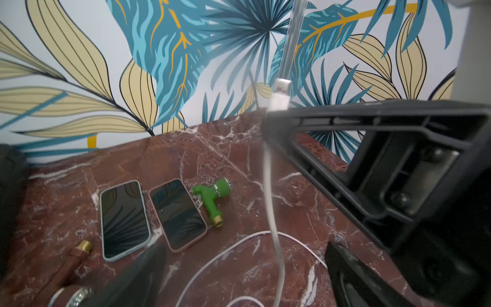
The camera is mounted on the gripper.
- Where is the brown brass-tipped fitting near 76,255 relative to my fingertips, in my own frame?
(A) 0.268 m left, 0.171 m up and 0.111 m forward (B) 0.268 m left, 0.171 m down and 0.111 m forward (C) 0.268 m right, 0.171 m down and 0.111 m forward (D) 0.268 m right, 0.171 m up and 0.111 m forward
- B
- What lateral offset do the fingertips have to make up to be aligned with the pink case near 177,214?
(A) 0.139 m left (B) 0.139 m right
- A
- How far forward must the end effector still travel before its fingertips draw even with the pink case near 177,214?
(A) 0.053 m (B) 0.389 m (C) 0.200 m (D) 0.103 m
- C
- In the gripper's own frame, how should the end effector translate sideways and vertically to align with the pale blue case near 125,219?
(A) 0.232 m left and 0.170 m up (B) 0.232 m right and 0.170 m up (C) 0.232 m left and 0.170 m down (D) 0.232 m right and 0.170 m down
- C
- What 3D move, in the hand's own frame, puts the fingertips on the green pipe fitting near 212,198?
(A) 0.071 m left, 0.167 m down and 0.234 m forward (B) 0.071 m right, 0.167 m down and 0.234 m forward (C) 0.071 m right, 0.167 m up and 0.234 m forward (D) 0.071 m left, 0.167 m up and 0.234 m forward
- A
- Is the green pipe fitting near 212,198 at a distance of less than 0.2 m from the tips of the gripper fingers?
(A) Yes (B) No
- B
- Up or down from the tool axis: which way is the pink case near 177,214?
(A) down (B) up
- A
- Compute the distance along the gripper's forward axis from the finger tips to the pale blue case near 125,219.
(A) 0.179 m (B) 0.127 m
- A
